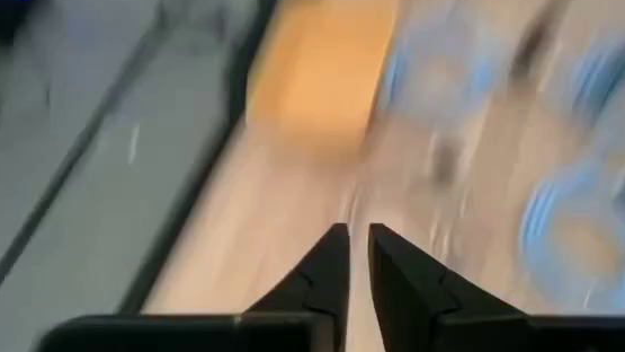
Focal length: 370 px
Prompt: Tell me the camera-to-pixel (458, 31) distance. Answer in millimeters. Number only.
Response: 478

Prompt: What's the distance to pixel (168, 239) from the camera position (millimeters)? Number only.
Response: 453

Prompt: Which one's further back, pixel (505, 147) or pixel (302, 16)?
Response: pixel (302, 16)

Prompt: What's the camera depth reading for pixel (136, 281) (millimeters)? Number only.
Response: 437

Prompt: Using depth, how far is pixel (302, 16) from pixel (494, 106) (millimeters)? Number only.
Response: 279

